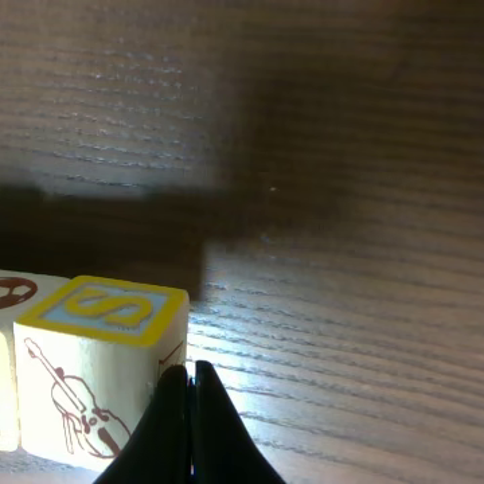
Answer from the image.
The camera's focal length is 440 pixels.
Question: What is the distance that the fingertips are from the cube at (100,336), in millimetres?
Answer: 24

